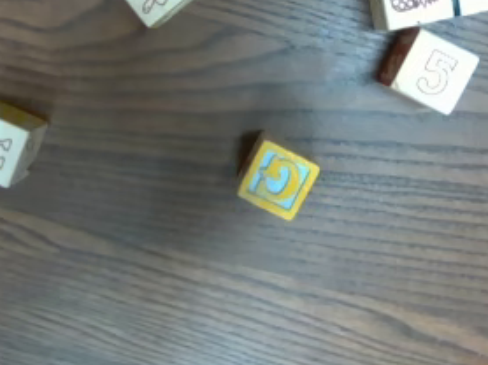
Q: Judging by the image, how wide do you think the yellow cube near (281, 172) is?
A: Roughly 3.2 cm.
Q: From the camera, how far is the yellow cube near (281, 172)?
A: Roughly 26.5 cm.
